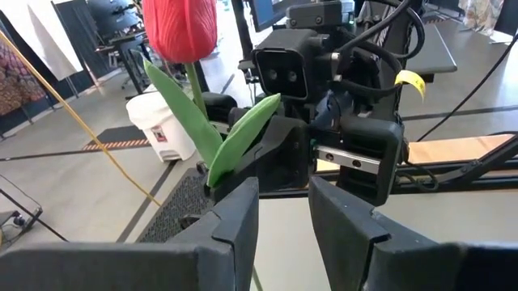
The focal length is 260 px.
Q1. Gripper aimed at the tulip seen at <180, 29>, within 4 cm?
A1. no

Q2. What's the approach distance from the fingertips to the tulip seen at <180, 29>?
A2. approx. 33 mm

